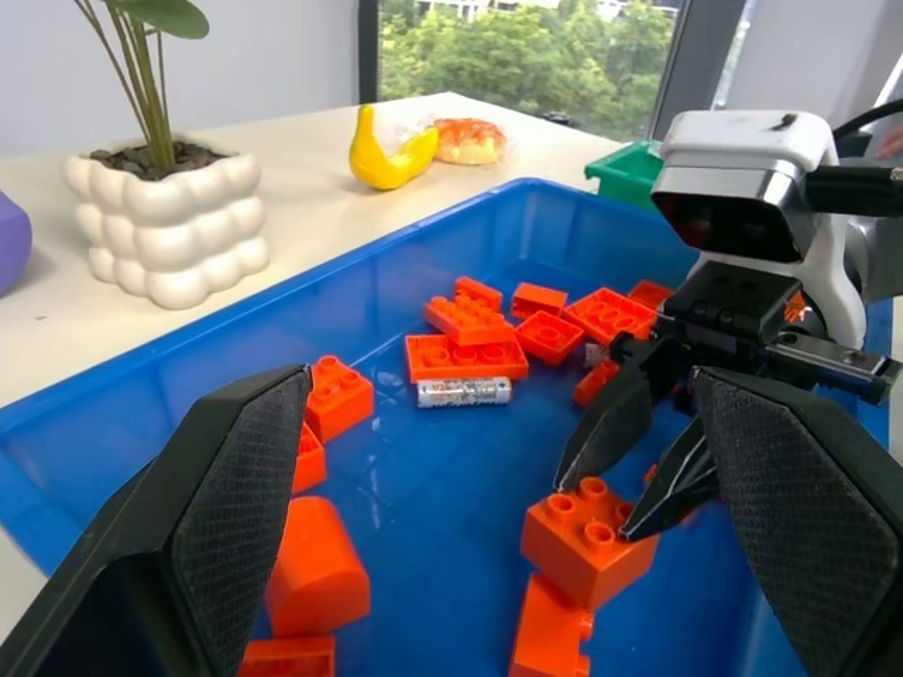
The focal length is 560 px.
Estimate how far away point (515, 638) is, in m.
0.17
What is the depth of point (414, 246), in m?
0.30
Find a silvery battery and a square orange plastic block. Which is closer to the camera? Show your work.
Silvery battery: pixel (456, 391), depth ~ 26.5 cm
Square orange plastic block: pixel (572, 542), depth ~ 17.1 cm
Depths: 17.1 < 26.5
Closer: square orange plastic block
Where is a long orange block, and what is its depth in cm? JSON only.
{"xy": [299, 656], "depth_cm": 16.4}
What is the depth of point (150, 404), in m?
0.20
